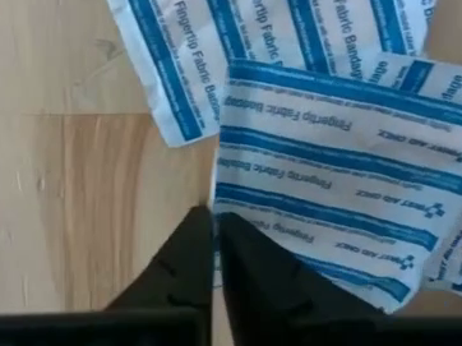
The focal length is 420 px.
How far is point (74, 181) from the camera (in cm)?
10.9
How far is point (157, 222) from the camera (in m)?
0.111
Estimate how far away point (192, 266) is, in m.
0.074
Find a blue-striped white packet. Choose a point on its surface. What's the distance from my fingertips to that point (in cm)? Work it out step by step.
Where the fingertips would meet: at (220, 229), depth ≈ 11.0 cm
Blue-striped white packet: at (355, 158), depth ≈ 9.4 cm
Forward = object depth - fingertip depth = 9.4 - 11.0 = -1.6 cm
Right of the fingertips ≈ 2.9 cm
Down from the fingertips ≈ -1.9 cm
Straight-line distance = √(forward² + right² + down²) = √((-1.6)² + 2.9² + (-1.9)²) = 3.8 cm
